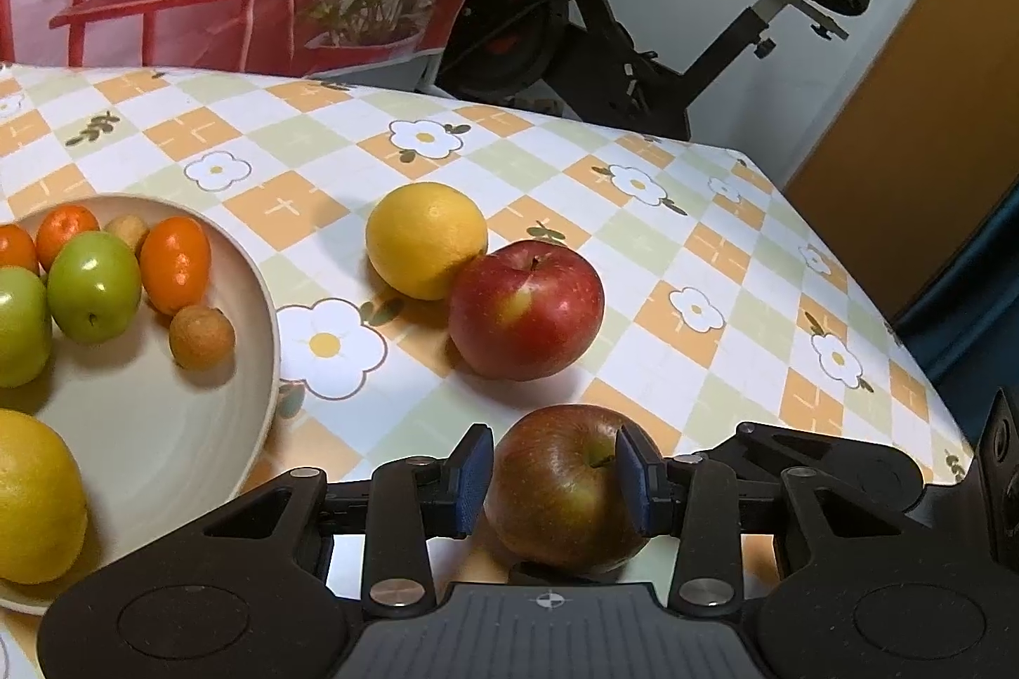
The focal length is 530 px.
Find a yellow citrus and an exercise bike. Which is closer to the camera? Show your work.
Yellow citrus: pixel (425, 240), depth ≈ 22.6 cm
Exercise bike: pixel (595, 64), depth ≈ 116.4 cm
Depths: 22.6 < 116.4
Closer to the camera: yellow citrus
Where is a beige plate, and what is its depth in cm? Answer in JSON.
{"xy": [271, 317], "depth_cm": 18.7}
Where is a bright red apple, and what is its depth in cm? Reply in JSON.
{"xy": [527, 310], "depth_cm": 20.7}
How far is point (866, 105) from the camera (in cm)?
68.3
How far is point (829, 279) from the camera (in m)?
0.46
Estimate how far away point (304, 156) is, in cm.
30.1
